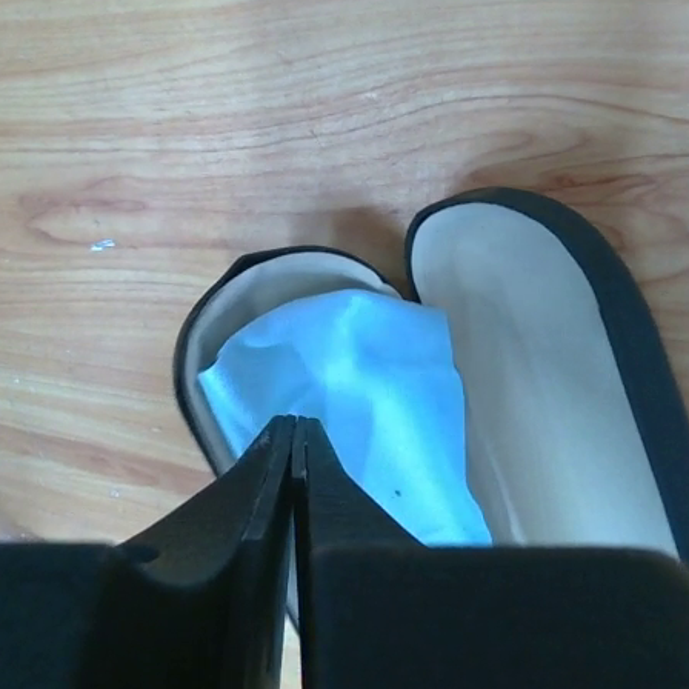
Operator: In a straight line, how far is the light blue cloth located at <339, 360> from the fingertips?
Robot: About 1.9 cm
